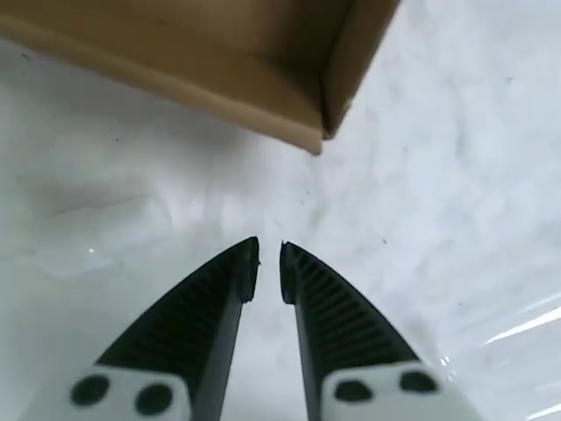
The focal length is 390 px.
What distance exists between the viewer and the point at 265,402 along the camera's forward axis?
198mm

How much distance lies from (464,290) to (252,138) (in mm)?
106

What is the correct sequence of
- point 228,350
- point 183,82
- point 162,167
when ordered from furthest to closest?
1. point 162,167
2. point 228,350
3. point 183,82

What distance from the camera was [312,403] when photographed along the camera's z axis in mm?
82

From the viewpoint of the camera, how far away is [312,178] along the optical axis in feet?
0.483

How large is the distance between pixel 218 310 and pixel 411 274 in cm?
9.0

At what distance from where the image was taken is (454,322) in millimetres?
170

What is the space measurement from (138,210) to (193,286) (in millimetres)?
59

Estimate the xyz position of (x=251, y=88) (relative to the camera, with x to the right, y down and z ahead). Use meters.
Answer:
(-0.008, -0.027, 0.087)

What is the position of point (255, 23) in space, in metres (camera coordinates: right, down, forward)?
(-0.010, -0.057, 0.120)

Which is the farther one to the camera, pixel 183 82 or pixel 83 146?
pixel 83 146

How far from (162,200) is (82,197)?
3.1 centimetres

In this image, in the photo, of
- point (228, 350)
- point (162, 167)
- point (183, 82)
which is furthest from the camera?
point (162, 167)

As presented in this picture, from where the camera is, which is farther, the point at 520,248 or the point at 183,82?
the point at 520,248

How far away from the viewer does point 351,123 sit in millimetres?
138

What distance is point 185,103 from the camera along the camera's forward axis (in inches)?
2.94

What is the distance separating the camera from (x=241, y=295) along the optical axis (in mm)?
122

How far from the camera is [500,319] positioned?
168 mm

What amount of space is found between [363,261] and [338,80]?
0.088m

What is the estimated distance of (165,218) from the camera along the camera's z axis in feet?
0.515

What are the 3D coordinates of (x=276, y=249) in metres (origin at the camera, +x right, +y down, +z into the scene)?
(-0.005, 0.016, 0.161)

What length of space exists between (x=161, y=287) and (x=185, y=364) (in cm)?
9.3
